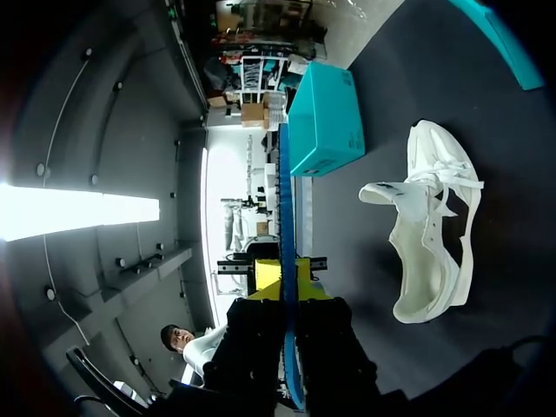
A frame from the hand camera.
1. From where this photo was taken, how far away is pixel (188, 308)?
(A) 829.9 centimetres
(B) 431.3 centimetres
(B)
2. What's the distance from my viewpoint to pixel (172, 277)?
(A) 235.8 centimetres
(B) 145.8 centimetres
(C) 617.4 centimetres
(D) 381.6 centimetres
(D)
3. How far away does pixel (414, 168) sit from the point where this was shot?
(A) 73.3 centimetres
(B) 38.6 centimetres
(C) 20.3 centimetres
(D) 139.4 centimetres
(C)
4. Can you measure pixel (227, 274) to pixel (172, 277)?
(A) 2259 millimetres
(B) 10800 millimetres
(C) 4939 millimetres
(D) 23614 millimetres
(C)
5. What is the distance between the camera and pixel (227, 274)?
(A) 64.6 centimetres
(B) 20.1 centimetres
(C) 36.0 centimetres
(B)
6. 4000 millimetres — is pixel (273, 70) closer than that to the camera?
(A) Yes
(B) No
(A)
